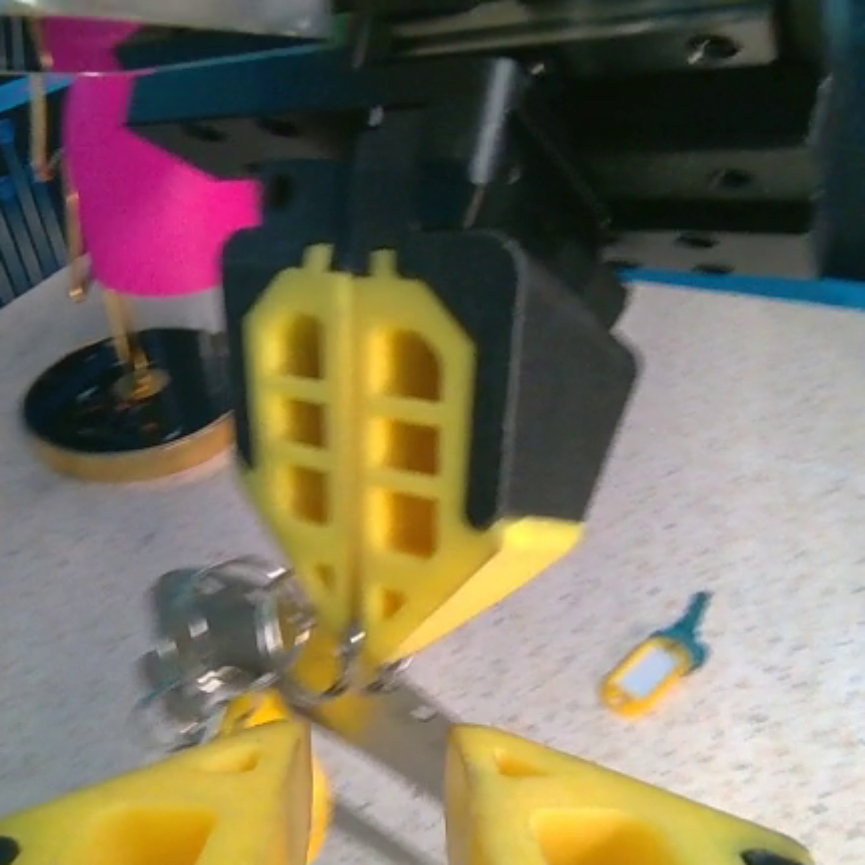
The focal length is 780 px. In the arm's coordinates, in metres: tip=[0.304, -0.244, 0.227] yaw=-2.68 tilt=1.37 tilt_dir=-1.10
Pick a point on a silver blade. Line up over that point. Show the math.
Silver blade: at (398, 739)
Going straight down, the gripper lands: below the picture
Error right in the picture ~ 0.001 m
Error up in the picture ~ 0.027 m
Picture right, in the arm's axes = (cos(yaw), sin(yaw)) = (cos(-2.68), sin(-2.68)) = (-0.895, -0.445)
Picture up, in the arm's axes = (-sin(yaw), cos(yaw)) = (0.445, -0.895)
Move = error right * picture right + error up * picture up = 0.001 * (-0.895, -0.445) + 0.027 * (0.445, -0.895) = (0.011, -0.025) m
Target = tip + move = (0.304, -0.244) + (0.011, -0.025) = (0.315, -0.269) m
Length of the move = sqrt(0.011**2 + (-0.025)**2) = 0.027 m
Already lined up (within 0.02 m)? 0.027 >= 0.02, so no
